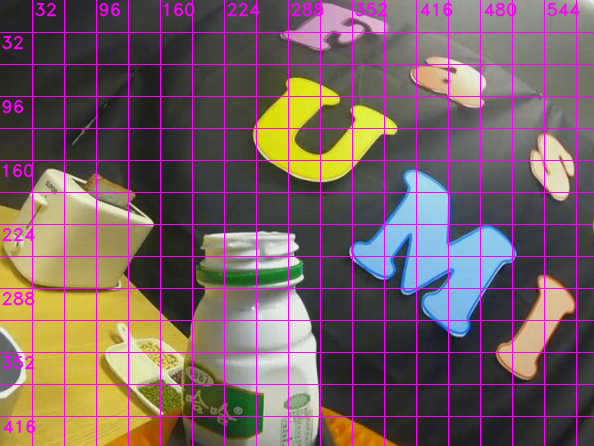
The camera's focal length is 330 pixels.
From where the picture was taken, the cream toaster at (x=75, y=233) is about 48 centimetres away.
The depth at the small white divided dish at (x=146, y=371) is 38 centimetres.
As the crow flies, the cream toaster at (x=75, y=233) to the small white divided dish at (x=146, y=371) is 30 centimetres.
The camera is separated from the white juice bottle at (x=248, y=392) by 9 centimetres.
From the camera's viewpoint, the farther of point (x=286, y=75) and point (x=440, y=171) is point (x=286, y=75).
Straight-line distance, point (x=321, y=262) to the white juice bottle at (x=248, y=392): 71 centimetres.
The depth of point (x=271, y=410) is 9 centimetres.
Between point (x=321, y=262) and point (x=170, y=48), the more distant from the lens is point (x=170, y=48).
